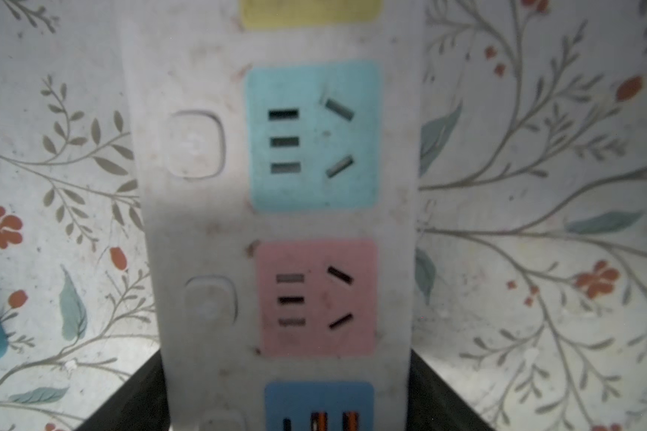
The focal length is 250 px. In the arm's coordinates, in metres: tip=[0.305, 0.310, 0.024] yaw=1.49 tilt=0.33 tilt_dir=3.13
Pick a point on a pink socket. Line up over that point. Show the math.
Pink socket: pixel (317, 279)
Spot straight below the gripper: (285, 360)
Gap right in the picture ≈ 0.009 m
Gap up in the picture ≈ 0.037 m
Picture right, in the arm's axes = (cos(yaw), sin(yaw)) = (cos(1.49), sin(1.49)) = (0.081, 0.997)
Picture up, in the arm's axes = (-sin(yaw), cos(yaw)) = (-0.997, 0.081)
Move = gap right · picture right + gap up · picture up = 0.009 · (0.081, 0.997) + 0.037 · (-0.997, 0.081) = (-0.036, 0.012) m
Goal = tip + move = (0.305, 0.310) + (-0.036, 0.012) = (0.269, 0.322) m
Length of the move = √((-0.036)² + 0.012²) = 0.038 m
Already lined up (within 0.02 m)? 0.038 ≥ 0.02, so no
